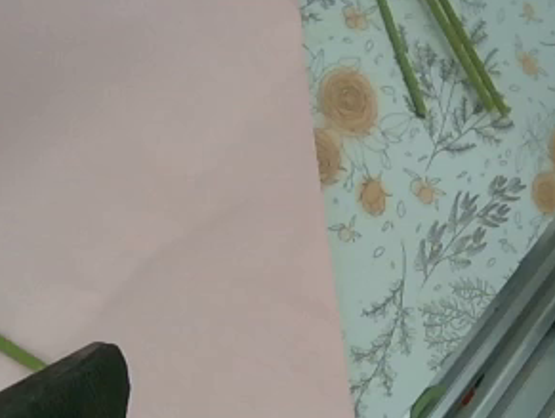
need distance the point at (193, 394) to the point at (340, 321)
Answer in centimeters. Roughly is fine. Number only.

9

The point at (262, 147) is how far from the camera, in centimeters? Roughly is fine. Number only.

39

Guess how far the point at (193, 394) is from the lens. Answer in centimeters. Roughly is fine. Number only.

35

